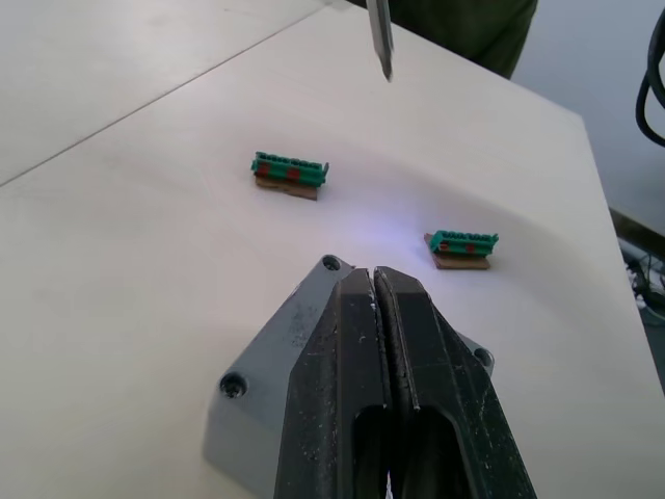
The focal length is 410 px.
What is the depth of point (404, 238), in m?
0.281
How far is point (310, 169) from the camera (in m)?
0.265
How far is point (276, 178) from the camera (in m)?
0.269
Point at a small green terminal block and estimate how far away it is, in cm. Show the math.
Location: (294, 171)
Edge pixels: (252, 163), (325, 176)
Size in the image = sqrt((325 - 252)^2 + (176 - 163)^2) = 74 px
Physical size ≈ 4.8 cm
Distance from the camera = focal length * physical size / size in the image = 410 * 4.8 / 74 = 26.6 cm
